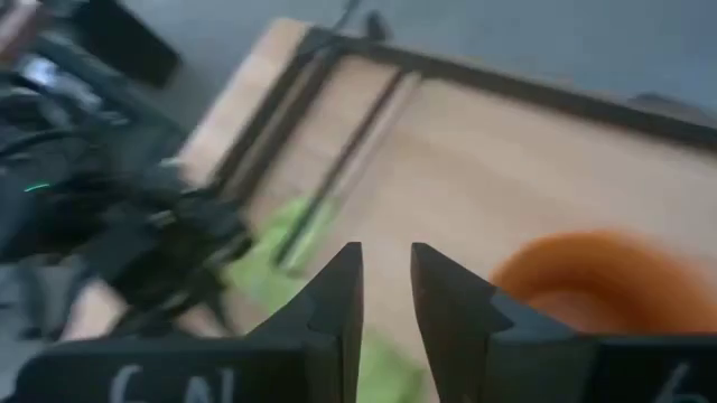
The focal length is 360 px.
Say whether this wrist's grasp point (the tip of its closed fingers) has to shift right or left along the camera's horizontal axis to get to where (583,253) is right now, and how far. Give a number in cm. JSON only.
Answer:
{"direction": "right", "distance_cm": 8.6}

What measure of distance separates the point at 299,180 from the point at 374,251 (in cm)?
26.8

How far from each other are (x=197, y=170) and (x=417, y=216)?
1.499ft

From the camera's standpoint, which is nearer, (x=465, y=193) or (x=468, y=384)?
(x=468, y=384)

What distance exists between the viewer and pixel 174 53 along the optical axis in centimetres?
226.1

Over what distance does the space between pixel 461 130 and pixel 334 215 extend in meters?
0.124

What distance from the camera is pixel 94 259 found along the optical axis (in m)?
0.277

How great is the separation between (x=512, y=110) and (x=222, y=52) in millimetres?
2326

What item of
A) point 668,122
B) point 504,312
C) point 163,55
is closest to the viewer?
point 504,312

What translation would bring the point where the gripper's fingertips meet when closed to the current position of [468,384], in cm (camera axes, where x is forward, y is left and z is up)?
(-4.1, -1.0, -1.6)

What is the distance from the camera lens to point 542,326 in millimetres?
61

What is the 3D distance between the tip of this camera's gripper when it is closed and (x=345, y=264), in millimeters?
26

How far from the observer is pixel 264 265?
0.487m

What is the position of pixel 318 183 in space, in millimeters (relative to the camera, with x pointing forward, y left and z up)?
(506, 59, 27)

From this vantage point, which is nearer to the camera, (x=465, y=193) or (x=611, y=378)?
(x=611, y=378)

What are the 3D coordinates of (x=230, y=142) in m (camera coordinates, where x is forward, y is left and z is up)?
(0.601, 0.217, 0.099)

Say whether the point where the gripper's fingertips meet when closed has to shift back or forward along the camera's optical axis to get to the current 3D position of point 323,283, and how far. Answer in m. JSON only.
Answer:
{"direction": "back", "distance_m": 0.032}

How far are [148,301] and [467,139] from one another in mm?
287

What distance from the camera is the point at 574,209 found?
0.241 metres

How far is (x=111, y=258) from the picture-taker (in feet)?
0.913

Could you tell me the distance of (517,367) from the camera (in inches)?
2.03

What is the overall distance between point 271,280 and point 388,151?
0.859 ft

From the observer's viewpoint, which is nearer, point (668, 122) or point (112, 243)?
point (668, 122)

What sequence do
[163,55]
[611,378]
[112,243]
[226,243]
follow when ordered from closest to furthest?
[611,378], [112,243], [226,243], [163,55]

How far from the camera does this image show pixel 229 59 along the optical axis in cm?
216.1

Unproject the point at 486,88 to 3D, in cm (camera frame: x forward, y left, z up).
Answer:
(29.8, -10.3, 9.3)

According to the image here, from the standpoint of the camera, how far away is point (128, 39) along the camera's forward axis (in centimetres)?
200.3
